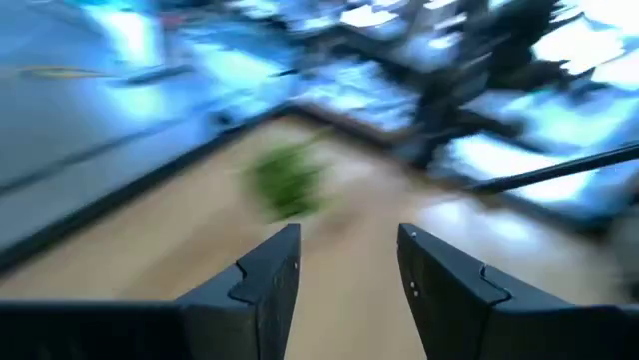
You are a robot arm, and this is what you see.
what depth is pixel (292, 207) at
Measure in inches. 15.3 inches.
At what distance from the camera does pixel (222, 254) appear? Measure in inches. 17.0 inches.
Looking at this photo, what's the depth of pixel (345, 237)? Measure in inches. 20.3 inches.
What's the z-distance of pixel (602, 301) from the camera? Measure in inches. 20.6 inches.
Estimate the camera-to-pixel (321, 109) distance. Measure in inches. 33.7 inches.
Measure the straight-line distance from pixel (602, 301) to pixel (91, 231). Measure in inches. 30.6 inches.
